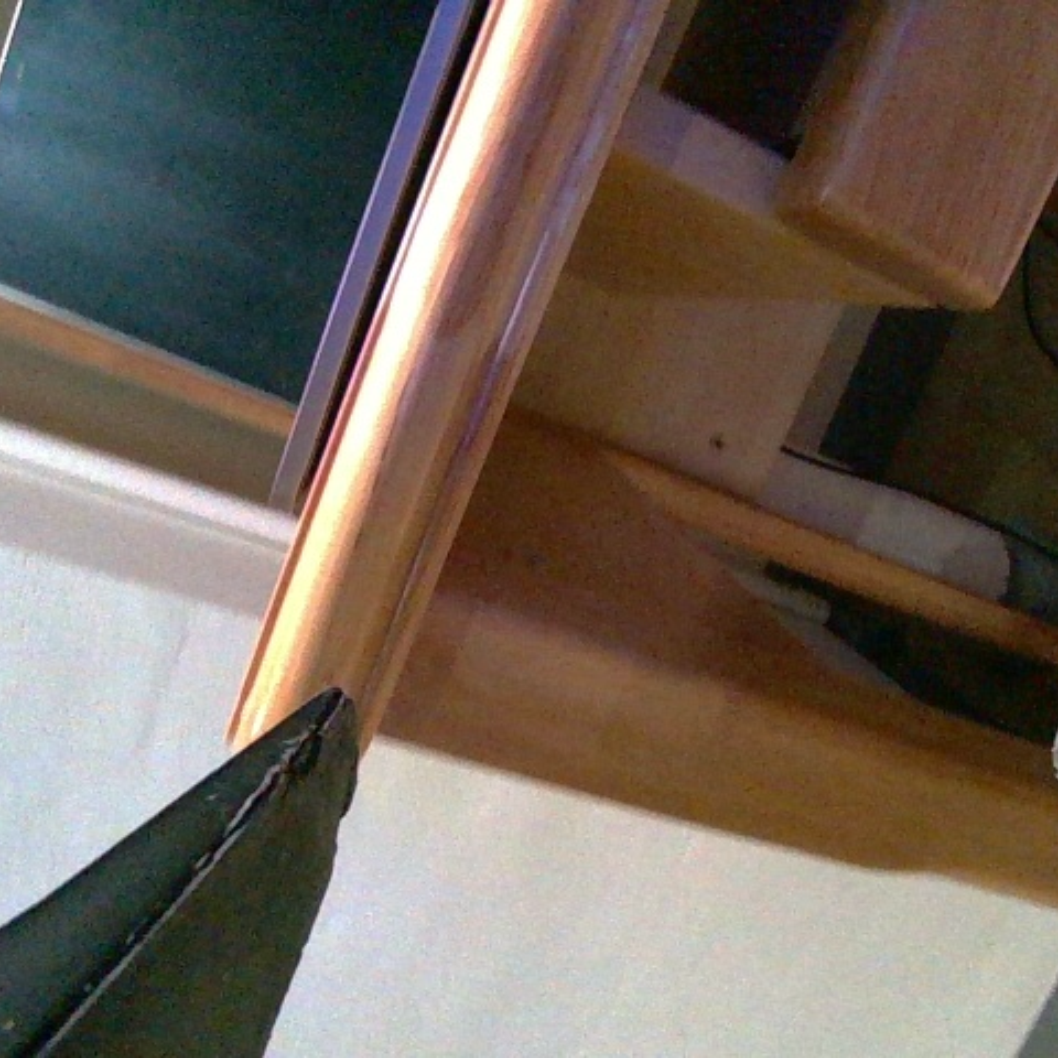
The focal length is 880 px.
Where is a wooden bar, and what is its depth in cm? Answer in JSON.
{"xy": [556, 65], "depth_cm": 14.1}
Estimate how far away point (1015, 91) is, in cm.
15.6
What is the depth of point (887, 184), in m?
0.159
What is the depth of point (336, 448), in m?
0.157
